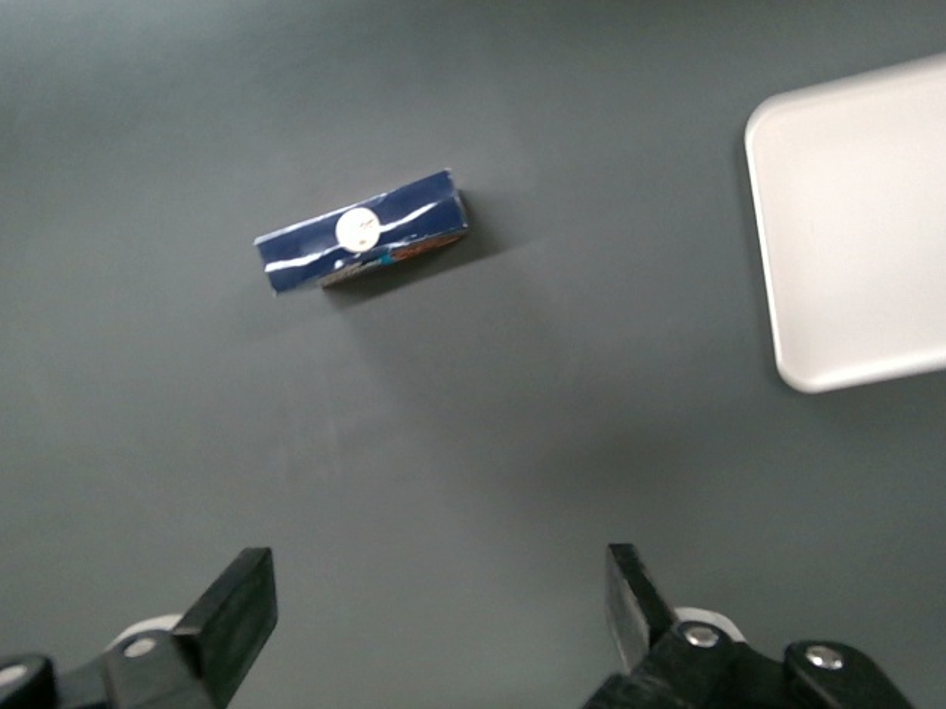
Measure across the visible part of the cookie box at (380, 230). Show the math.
Actual size ~ 15.2 cm
Edge pixels: (265, 272), (459, 202)
Size in pixels = sqrt((459 - 265)**2 + (272 - 202)**2) = 206 px
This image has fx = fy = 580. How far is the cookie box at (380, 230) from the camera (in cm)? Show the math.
Depth = focal length * actual size / size in pixels = 580 * 15.2 / 206 = 42.8 cm
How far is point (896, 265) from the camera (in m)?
0.53
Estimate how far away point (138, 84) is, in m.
0.52
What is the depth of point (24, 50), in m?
0.52
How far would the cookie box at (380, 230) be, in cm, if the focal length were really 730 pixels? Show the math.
Depth = focal length * actual size / size in pixels = 730 * 15.2 / 206 = 53.9 cm
